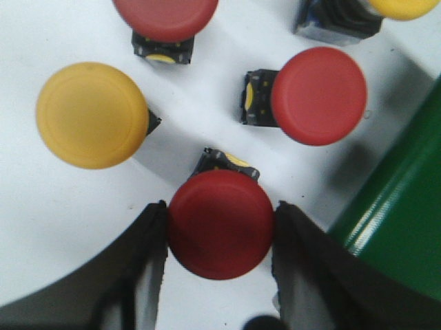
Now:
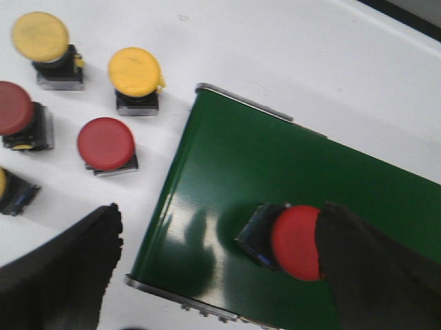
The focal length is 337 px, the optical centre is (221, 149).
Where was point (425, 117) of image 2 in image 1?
out of view
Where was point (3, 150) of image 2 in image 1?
[115, 47]
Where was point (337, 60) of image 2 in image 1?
out of view
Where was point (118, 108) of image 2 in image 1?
[302, 22]
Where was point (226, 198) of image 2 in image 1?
out of view
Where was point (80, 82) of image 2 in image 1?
out of view
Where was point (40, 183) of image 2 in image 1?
[160, 113]
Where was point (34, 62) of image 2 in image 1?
out of view
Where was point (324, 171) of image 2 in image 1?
out of view
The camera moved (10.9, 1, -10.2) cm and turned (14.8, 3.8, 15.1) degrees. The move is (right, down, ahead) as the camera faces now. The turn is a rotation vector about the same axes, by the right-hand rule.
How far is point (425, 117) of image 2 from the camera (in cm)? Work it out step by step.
Same point in image 1: out of view, so can't triangulate
Estimated depth ~ 38.8 cm
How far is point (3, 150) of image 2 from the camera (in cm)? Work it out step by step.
Same point in image 1: (115, 47)
Lens distortion: small
With the camera's turn undone = (115, 47) rotated by (-14.8, -3.8, -15.1) degrees = (82, 168)
Disparity in x = 82 - 3 = 79 px
Pixels from centre = 82 - 221 = -139 px
Depth = (focal length * move right - pixels from centre * move ahead) / disparity = (337 * 10.9 - (-139) * (-10.2)) / 79 = (3673.3 - 1417.8) / 79 = 2255.5 / 79 = 28.6 cm
